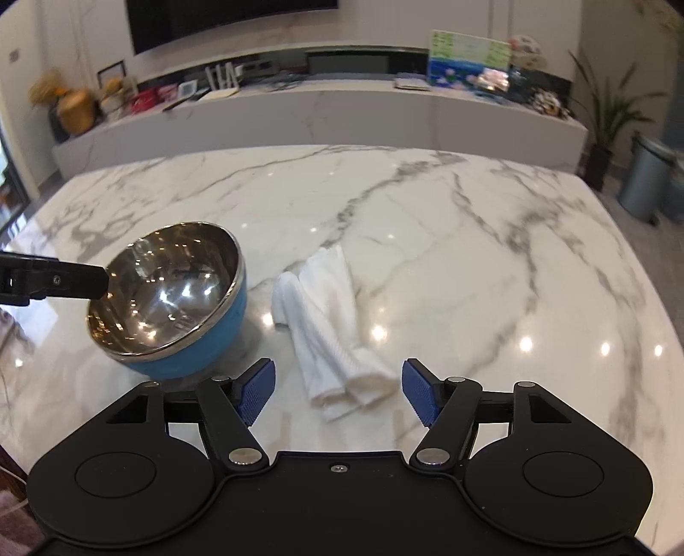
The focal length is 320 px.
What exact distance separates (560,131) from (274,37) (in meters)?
1.452

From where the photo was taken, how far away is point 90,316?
0.180 metres

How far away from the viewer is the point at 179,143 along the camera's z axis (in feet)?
4.816

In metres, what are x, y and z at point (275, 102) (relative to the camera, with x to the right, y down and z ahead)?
(-0.296, -0.854, 1.272)

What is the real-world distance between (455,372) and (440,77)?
1.526 meters

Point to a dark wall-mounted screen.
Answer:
(228, 8)

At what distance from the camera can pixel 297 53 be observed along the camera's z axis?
1.305m

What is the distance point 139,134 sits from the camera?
1.432 meters

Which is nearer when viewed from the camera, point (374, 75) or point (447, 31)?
point (447, 31)

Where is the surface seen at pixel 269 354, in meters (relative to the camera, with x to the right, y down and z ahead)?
(-0.055, 0.052, 0.242)

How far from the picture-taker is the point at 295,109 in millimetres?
1291

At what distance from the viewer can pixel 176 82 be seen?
143.4cm

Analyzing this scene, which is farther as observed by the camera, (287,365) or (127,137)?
(127,137)

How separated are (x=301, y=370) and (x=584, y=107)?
183.6 cm

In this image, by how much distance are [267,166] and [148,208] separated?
0.198m

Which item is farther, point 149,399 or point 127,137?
point 127,137

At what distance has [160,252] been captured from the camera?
0.245 meters

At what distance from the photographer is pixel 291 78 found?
4.586 feet
